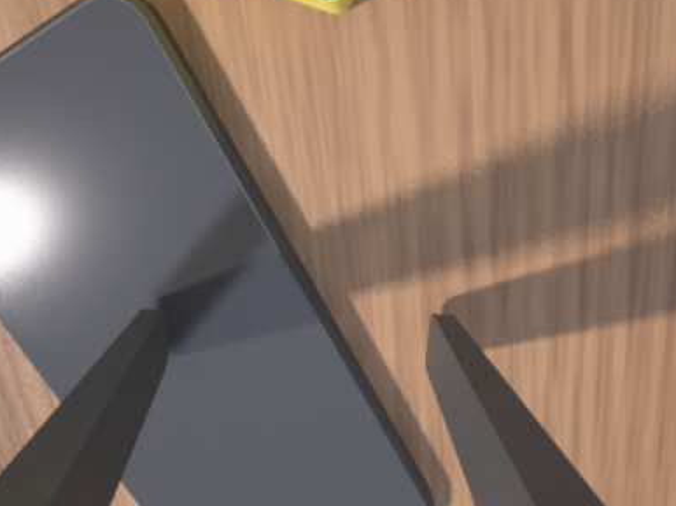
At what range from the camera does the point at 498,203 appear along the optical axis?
126 millimetres

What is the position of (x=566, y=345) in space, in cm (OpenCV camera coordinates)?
(5.5, 2.3, 13.7)

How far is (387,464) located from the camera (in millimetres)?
141

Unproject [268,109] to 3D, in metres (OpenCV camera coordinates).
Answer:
(-0.015, -0.032, 0.120)

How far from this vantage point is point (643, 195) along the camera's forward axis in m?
0.124

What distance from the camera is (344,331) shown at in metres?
0.138

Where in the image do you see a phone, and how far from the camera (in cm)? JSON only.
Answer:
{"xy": [176, 221], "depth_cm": 12.1}

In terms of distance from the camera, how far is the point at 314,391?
5.30 inches

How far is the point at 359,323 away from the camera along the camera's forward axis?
0.137 m

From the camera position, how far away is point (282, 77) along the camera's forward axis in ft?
0.386

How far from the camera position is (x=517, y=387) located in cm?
14.2
